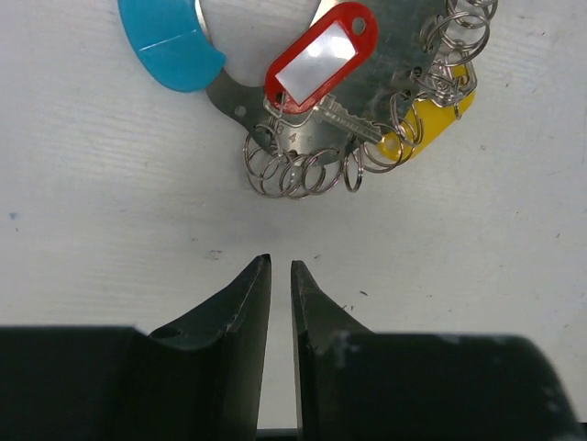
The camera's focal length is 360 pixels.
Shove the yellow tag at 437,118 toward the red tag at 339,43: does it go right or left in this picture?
Left.
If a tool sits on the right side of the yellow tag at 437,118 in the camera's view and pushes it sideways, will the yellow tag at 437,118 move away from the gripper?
No.
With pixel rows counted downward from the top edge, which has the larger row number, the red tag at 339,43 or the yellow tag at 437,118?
The yellow tag.
